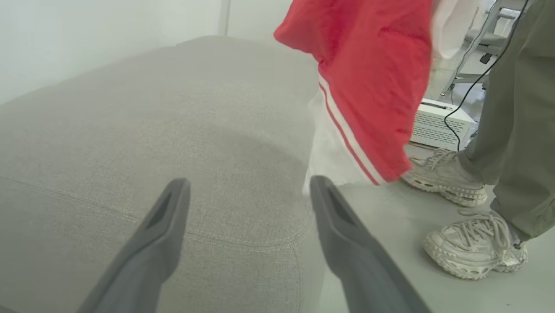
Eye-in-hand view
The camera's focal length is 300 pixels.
closer: point (77, 193) or point (408, 8): Point (408, 8)
shallower of point (272, 151) and point (553, 252): Point (272, 151)
which farther point (32, 275) vs point (533, 122): Point (533, 122)
point (47, 257) depth: 323 millimeters
spatial distance point (32, 275) to point (553, 252): 1301 millimeters
